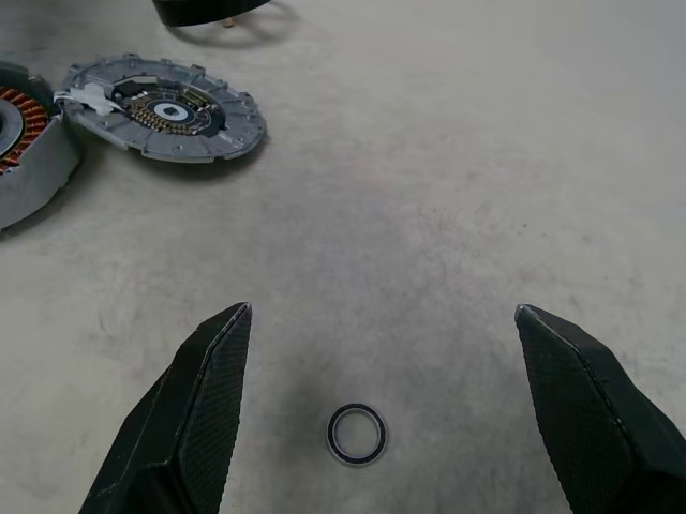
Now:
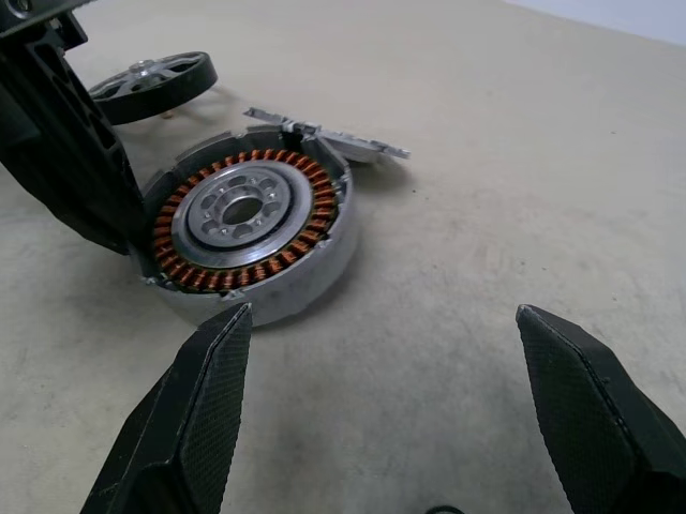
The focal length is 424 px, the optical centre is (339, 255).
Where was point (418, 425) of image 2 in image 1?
[367, 340]
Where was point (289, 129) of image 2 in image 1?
moved
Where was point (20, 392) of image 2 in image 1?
[51, 238]
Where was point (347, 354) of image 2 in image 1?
[325, 268]
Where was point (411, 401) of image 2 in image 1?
[368, 319]
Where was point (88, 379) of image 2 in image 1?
[104, 240]
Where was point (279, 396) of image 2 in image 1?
[254, 288]
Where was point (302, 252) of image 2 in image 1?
moved
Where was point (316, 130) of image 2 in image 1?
moved
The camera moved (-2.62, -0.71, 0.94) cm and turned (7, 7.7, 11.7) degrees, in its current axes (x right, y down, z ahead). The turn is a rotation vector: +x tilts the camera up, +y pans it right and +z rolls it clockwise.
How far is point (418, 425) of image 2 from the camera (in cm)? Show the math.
Same point in image 1: (367, 340)
Lens distortion: small
With the camera's turn undone = (367, 340) rotated by (-7, -7.7, -11.7) degrees = (333, 393)
Disparity in x = 333 - 418 = -85 px
Pixels from centre = 333 - 339 = -6 px
Depth = (focal length * move right - pixels from centre * move ahead) / disparity = (424 * (-2.62) - (-6) * 0.94) / (-85) = (-1110.88 - (-5.64)) / (-85) = -1105.24 / (-85) = 13.0 cm
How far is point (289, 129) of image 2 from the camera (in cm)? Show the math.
Same point in image 1: it moved, so can't triangulate
Depth by eye: about 18.7 cm
